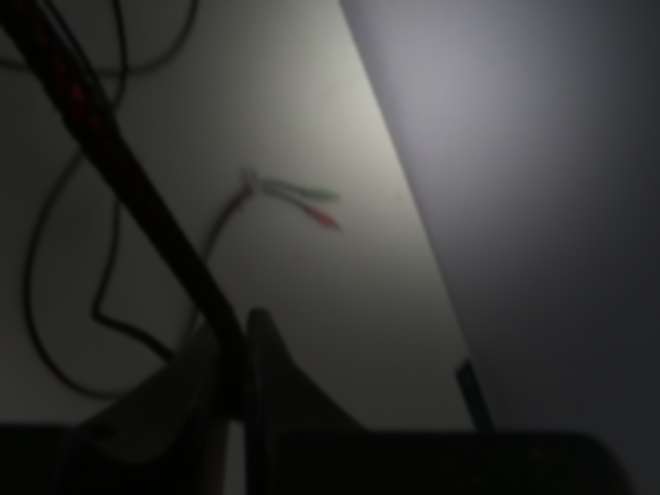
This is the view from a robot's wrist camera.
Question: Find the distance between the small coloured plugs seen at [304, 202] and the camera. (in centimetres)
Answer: approx. 56.1 centimetres

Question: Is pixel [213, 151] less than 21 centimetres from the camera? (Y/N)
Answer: N

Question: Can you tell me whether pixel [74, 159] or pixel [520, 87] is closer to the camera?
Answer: pixel [74, 159]

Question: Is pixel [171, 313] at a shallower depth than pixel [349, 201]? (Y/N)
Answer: Y

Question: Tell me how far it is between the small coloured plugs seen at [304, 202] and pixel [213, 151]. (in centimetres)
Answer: approx. 10.6 centimetres

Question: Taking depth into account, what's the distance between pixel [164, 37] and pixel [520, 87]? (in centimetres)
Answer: approx. 31.0 centimetres

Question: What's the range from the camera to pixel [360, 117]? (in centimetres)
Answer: approx. 62.5 centimetres

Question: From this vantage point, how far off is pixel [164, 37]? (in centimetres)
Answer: approx. 46.9 centimetres

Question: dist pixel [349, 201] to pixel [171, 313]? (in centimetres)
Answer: approx. 22.6 centimetres

